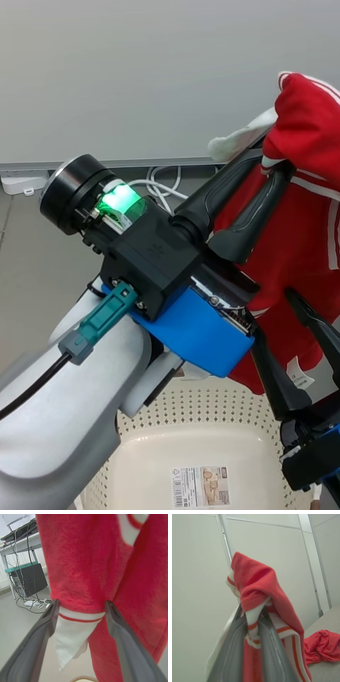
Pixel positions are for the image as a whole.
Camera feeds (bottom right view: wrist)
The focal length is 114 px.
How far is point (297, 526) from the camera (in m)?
1.189
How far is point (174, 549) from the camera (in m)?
0.553
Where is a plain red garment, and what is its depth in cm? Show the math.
Pixel: (322, 647)
Opposite edges: (322, 630), (326, 662)
Apparent span = √((326 − 322)² + (662 − 630)²) = 32 px
Real span ≈ 12.4 cm
Depth = focal length × real span / apparent span = 114 × 12.4 / 32 = 44.2 cm
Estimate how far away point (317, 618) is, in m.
1.345
